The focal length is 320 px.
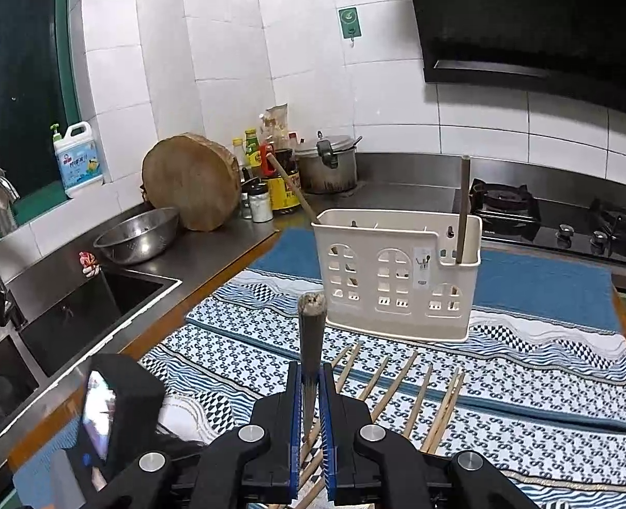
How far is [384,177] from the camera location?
3.847ft

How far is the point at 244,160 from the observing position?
1.00 m

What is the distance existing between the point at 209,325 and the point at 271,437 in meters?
0.41

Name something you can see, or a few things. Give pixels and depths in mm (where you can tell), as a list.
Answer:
- steel bowl (136, 241): 751 mm
- round wooden board (193, 189): 875 mm
- pot (327, 163): 921 mm
- gas hob (565, 225)
- sink (64, 324): 642 mm

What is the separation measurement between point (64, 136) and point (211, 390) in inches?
40.41

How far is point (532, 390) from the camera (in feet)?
0.85

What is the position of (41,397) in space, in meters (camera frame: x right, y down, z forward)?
(-0.456, 0.220, 0.345)

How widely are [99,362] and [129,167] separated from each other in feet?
3.27

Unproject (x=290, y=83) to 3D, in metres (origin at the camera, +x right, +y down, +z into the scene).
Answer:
(-0.088, -0.713, 1.182)

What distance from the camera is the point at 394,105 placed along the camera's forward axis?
1.05 m

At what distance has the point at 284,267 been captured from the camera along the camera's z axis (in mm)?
598

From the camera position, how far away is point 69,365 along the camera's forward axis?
421mm

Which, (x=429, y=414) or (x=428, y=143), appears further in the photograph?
(x=428, y=143)

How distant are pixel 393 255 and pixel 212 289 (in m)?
0.38

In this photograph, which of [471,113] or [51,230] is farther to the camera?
[471,113]

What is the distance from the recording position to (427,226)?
0.37 m

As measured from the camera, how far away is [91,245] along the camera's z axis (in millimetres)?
810
